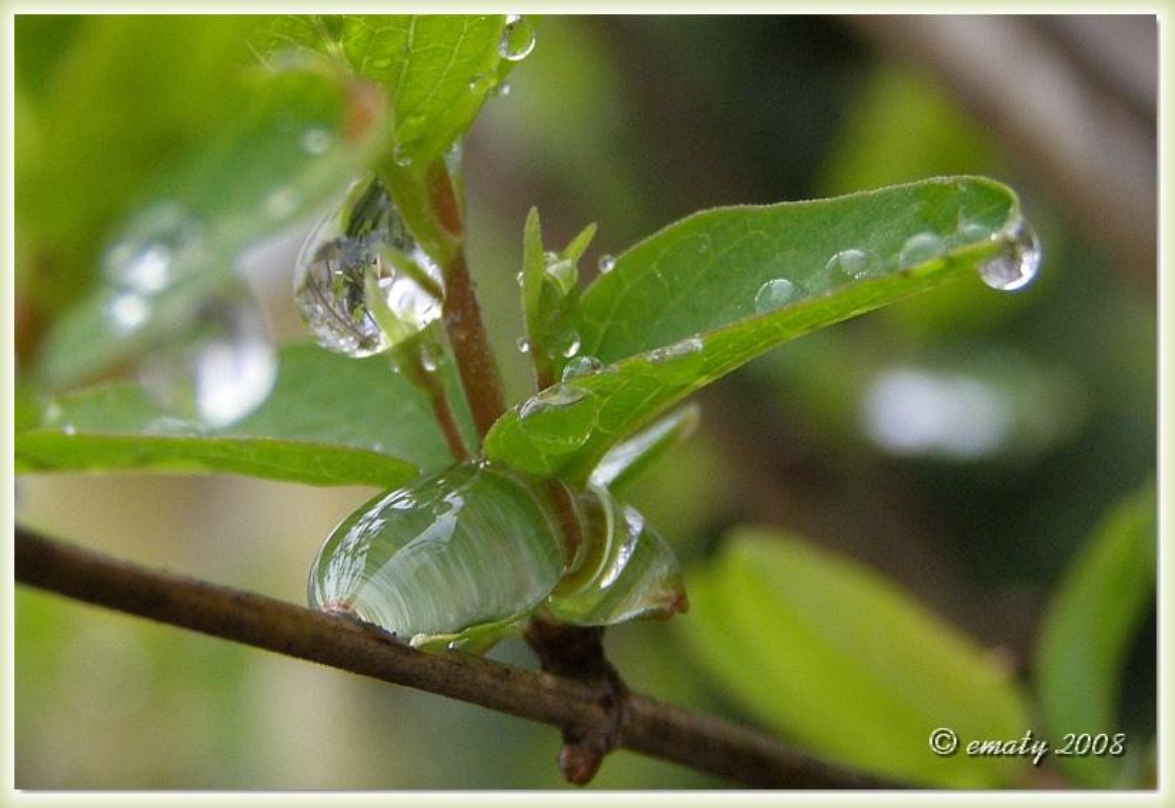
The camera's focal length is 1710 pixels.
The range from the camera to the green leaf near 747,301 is 5.1 centimetres.
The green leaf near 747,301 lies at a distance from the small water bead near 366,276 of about 1.2 centimetres.
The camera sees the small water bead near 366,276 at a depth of 5.3 centimetres.
